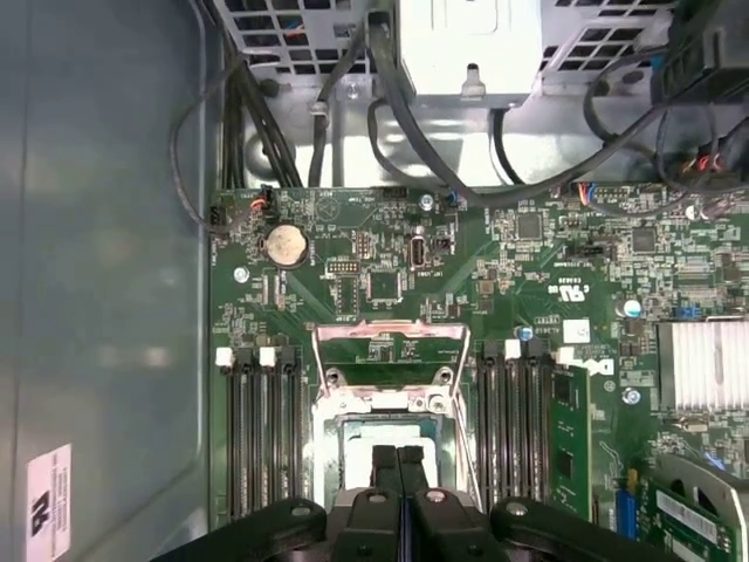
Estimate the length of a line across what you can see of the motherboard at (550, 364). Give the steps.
Real size ≈ 25.1 cm
Edge pixels: (214, 364), (740, 364)
Size in the image = 740 - 214 = 526 px
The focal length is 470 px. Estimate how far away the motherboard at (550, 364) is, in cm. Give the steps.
Depth = focal length × real size / size in the image = 470 × 25.1 / 526 = 22.4 cm
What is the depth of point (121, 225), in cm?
16.0
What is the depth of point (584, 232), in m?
0.23
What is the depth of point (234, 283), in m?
0.24
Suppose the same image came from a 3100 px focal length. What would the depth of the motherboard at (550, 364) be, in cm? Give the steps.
Depth = focal length × real size / size in the image = 3100 × 25.1 / 526 = 147.9 cm
